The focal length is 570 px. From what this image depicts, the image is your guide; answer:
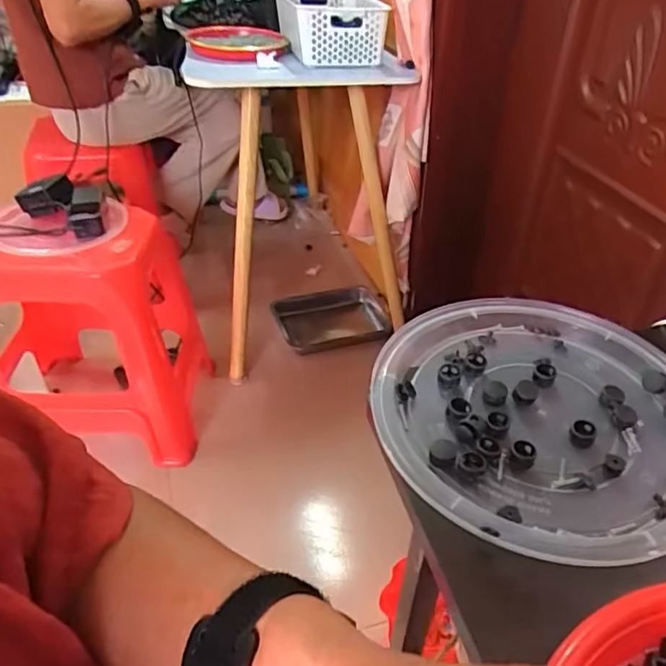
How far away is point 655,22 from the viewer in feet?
2.955

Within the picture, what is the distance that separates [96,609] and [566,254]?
124.1 centimetres

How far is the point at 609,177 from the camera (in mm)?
1042

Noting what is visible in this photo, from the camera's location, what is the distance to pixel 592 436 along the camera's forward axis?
0.366m

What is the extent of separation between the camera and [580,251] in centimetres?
122.5

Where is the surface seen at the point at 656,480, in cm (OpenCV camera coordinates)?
(20.8, 9.4, 34.6)

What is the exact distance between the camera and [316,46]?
4.113 feet

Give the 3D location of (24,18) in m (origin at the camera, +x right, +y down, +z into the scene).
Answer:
(-0.624, -0.643, 1.273)

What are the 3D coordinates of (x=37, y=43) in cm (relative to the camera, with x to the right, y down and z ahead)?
(-60.2, -59.7, 127.8)

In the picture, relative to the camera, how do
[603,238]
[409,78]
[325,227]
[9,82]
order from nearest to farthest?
[603,238], [409,78], [9,82], [325,227]

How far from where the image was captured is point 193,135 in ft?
5.006

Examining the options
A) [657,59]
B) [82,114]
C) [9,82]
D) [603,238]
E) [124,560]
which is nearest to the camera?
[124,560]

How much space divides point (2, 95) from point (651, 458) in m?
1.890

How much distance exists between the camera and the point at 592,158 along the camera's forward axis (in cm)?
107.6

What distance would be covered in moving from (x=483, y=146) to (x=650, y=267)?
57.8 centimetres

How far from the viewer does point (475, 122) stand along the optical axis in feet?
4.506

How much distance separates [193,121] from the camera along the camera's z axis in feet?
4.953

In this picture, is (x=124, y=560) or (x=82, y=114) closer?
(x=124, y=560)

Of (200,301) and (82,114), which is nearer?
(82,114)

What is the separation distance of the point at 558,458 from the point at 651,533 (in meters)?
0.069

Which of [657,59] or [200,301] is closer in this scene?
[657,59]

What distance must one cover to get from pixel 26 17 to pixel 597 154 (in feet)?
3.881

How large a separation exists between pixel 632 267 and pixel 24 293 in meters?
1.088
